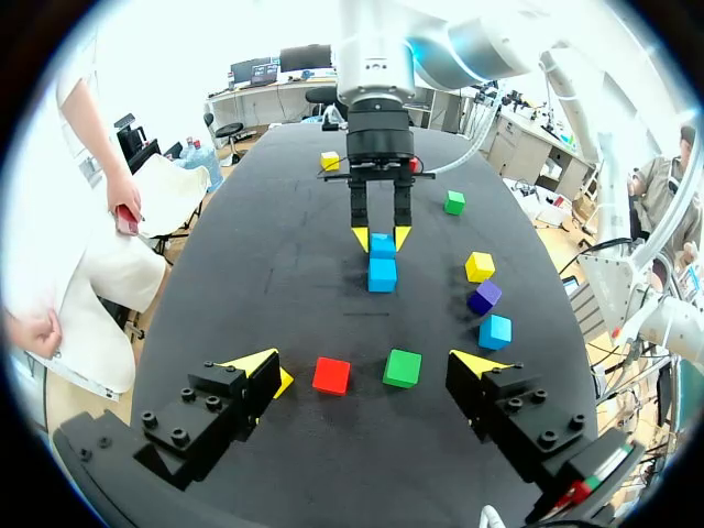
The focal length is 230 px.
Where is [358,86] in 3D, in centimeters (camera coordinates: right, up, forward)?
(-0.5, 19.7, 19.3)

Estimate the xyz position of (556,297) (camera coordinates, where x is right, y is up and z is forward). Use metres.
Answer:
(0.332, -0.049, 0.293)

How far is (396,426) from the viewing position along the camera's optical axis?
0.629 feet

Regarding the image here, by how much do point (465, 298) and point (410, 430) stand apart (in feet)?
0.594

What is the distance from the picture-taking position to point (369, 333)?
0.253 metres

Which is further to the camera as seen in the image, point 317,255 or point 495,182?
point 495,182

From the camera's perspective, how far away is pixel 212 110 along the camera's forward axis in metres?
1.778

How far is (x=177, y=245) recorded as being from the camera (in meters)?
1.260

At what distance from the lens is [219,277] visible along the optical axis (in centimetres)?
28.2

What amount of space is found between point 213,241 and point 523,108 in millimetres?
2529

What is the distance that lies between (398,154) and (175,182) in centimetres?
140.0

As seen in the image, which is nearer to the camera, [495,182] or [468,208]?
[468,208]

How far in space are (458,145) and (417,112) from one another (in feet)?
7.695

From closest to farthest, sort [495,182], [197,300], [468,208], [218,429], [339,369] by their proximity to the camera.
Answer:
[218,429], [339,369], [197,300], [468,208], [495,182]

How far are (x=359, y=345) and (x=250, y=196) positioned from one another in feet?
1.127

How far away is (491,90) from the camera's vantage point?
139.7cm

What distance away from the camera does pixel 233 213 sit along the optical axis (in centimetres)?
36.3

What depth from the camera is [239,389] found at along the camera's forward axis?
0.216 ft

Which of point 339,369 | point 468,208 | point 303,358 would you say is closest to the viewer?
point 339,369

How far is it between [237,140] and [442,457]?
327.4 centimetres

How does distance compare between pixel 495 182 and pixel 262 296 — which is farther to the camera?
pixel 495 182

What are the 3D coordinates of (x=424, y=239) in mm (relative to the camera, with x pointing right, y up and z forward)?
(95, 46, 348)

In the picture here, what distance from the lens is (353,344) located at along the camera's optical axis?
24.4cm
